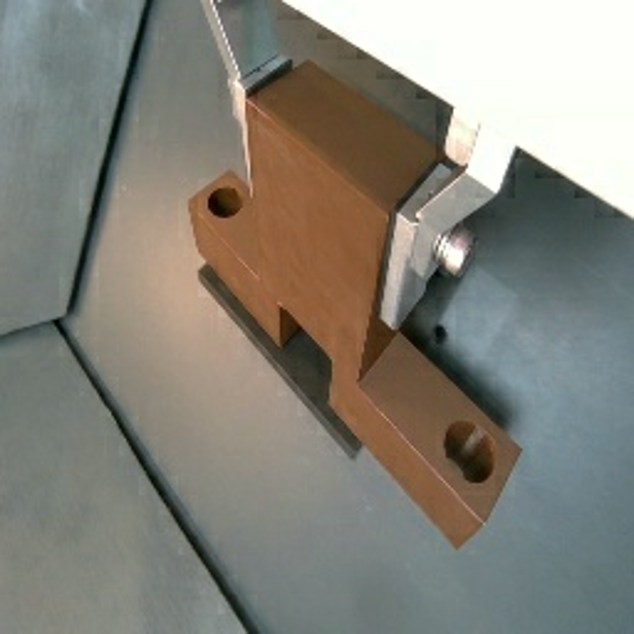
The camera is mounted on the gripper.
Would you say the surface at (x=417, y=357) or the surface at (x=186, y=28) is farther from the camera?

The surface at (x=186, y=28) lies farther out.

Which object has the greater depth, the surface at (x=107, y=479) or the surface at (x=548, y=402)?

The surface at (x=107, y=479) is deeper.

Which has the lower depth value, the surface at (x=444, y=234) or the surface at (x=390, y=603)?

The surface at (x=444, y=234) sits closer.

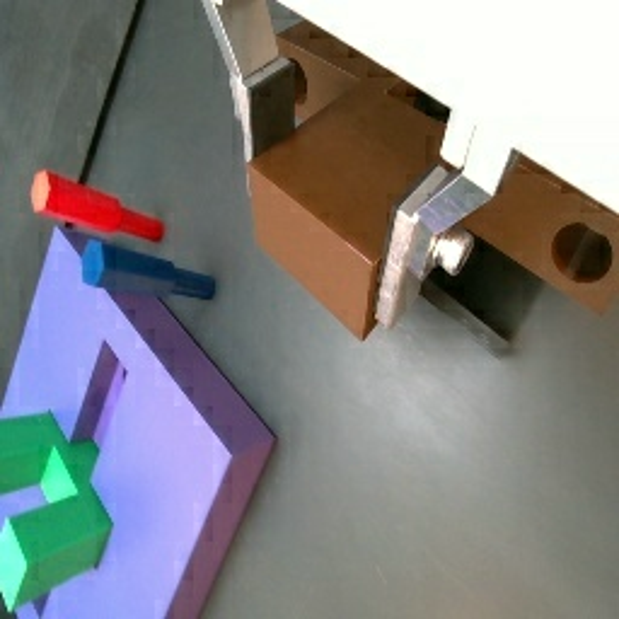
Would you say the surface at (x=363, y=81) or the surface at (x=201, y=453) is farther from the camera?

The surface at (x=201, y=453) lies farther out.

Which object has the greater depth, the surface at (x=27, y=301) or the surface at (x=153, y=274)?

The surface at (x=27, y=301) is deeper.

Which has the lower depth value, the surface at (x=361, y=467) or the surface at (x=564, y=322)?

The surface at (x=564, y=322) sits closer.

